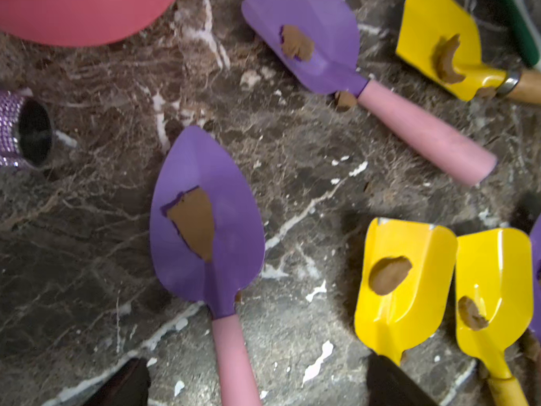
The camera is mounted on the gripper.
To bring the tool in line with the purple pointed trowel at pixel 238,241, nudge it left.
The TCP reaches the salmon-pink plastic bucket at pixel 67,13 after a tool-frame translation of 4.0in left, 4.6in up and 4.4in forward.
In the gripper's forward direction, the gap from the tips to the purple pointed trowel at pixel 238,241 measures 3.5in.
